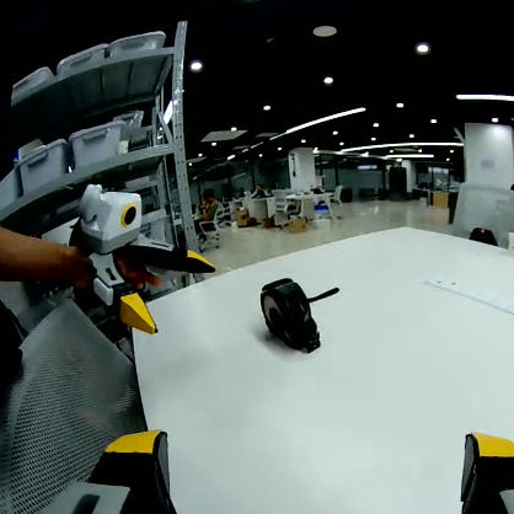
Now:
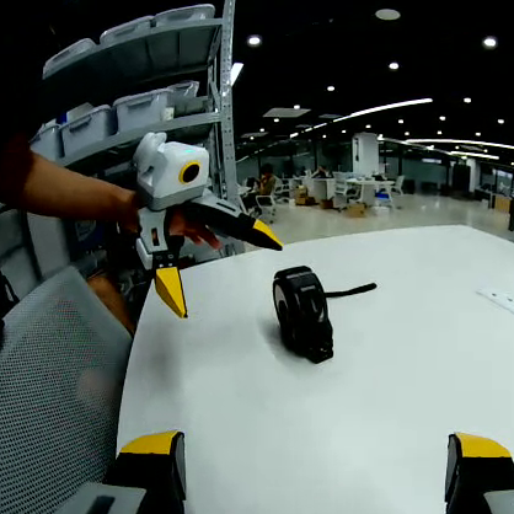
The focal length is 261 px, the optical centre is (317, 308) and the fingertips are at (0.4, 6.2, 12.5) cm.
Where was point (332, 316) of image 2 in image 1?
[314, 315]
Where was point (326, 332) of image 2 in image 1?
[312, 328]
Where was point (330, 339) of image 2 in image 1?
[316, 332]
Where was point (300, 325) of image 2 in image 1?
[290, 326]
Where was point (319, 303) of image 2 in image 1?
[305, 305]
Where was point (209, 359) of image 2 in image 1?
[214, 364]
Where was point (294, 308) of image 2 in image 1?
[286, 311]
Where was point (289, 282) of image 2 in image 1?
[278, 291]
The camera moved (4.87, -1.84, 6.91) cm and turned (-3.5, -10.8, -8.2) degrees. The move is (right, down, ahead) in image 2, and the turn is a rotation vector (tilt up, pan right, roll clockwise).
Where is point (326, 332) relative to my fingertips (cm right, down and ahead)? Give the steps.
In image 1: (312, 328)
Lens distortion: small
Without the rotation = (312, 328) rotated by (3.5, 10.8, 8.2) degrees = (360, 315)
Disparity in x = 360 - 326 = 34 px
Pixels from centre = 360 - 317 = 43 px
Depth = (focal length * move right - pixels from centre * move ahead) / disparity = (261 * 4.87 - 43 * 6.91) / 34 = (1271.07 - 297.13) / 34 = 973.94 / 34 = 28.6 cm
Right of the camera = (x - centre x) * depth / focal length = (326 - 317) * 28.6 / 261 = 1.0 cm
Down from the camera = (y - centre y) * depth / focal length = (332 - 308) * 28.6 / 261 = 2.6 cm
Offset = (right, down, depth) - fingertips = (1.0, 2.6, 28.6) - (0.4, 6.2, 12.5) = (0.6, -3.6, 16.1) cm
Between the fingers? no
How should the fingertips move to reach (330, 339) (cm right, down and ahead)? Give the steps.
In image 1: (316, 332)
Lens distortion: small
Without the rotation = (316, 332) rotated by (3.5, 10.8, 8.2) degrees = (363, 319)
Disparity in x = 363 - 330 = 33 px
Pixels from centre = 363 - 317 = 46 px
Depth = (focal length * move right - pixels from centre * move ahead) / disparity = (261 * 4.87 - 46 * 6.91) / 33 = (1271.07 - 317.86) / 33 = 953.21 / 33 = 28.9 cm
Right of the camera = (x - centre x) * depth / focal length = (330 - 317) * 28.9 / 261 = 1.4 cm
Down from the camera = (y - centre y) * depth / focal length = (339 - 308) * 28.9 / 261 = 3.4 cm
Offset = (right, down, depth) - fingertips = (1.4, 3.4, 28.9) - (0.4, 6.2, 12.5) = (1.0, -2.8, 16.4) cm
Between the fingers? no
